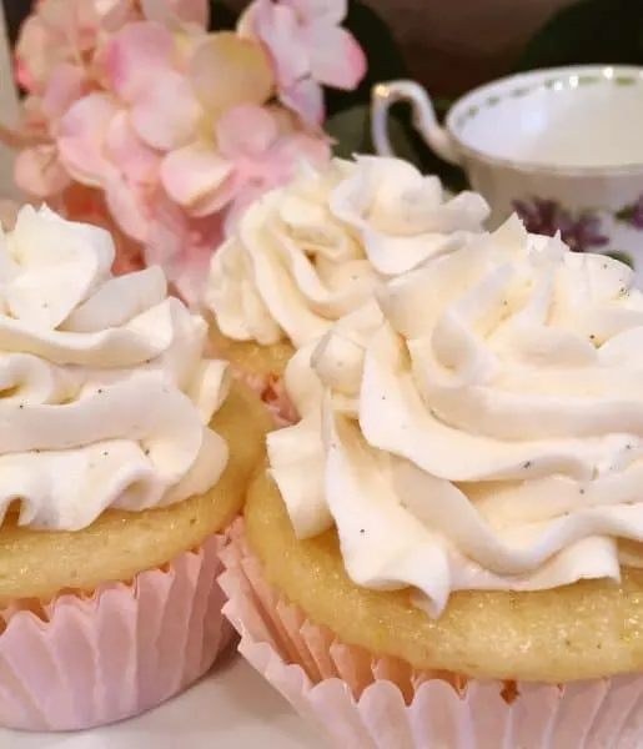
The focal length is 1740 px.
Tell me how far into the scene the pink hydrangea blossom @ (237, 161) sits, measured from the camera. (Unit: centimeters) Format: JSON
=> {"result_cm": 44.5}
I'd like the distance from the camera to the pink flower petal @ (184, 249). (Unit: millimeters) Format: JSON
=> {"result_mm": 458}
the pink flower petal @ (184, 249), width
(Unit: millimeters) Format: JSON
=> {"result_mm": 26}
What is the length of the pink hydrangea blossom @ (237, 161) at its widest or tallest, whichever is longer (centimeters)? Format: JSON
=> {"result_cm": 4.2}
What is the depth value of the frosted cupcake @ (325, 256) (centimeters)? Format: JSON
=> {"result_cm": 40.9}
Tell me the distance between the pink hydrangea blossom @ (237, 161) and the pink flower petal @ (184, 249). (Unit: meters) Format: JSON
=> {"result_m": 0.029}
